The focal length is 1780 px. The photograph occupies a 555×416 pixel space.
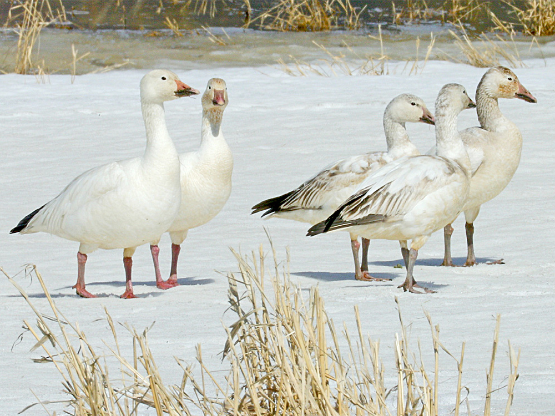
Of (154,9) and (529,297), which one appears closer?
(529,297)

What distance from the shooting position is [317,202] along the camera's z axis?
14.6 metres

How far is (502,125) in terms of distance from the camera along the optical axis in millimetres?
16004

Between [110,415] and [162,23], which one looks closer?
[110,415]

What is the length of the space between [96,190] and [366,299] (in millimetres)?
2075

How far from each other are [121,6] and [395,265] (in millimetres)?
38234

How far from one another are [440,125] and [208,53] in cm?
2645

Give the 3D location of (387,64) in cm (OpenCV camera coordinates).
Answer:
(193, -253, 3125)

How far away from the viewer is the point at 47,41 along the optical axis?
42.4 meters

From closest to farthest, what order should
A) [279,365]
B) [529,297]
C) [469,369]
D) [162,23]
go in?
[279,365], [469,369], [529,297], [162,23]

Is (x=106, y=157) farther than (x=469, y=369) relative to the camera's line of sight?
Yes

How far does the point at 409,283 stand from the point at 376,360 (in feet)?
21.1

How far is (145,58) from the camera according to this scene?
39.1m

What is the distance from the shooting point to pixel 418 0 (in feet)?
173

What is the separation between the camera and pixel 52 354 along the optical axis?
9.39 m

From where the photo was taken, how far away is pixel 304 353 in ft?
19.4

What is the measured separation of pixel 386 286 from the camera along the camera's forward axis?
12933 mm

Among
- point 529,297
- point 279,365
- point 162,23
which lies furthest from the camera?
point 162,23

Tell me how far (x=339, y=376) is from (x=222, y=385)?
5.67 feet

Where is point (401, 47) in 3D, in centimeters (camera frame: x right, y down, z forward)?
(286, -370, 4098)

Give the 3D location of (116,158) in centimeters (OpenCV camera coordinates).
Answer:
(-206, -64, 2281)

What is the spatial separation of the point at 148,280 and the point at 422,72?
59.0 feet

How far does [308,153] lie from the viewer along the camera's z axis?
23139 mm
